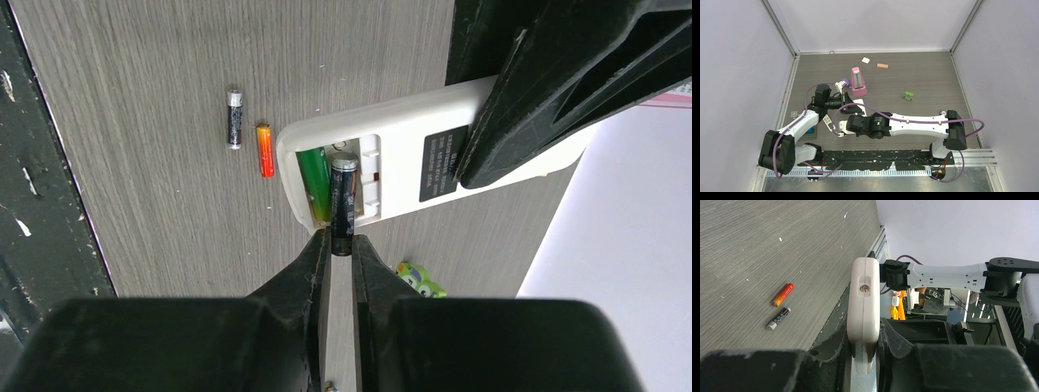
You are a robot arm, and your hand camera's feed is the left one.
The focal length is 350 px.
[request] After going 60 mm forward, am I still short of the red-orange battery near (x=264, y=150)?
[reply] yes
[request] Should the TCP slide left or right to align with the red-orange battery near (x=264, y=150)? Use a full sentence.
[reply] To grasp the red-orange battery near (x=264, y=150), the jaws have to slide left.
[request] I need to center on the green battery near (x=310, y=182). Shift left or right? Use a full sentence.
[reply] Relative to my fingers, the green battery near (x=310, y=182) is on my left.
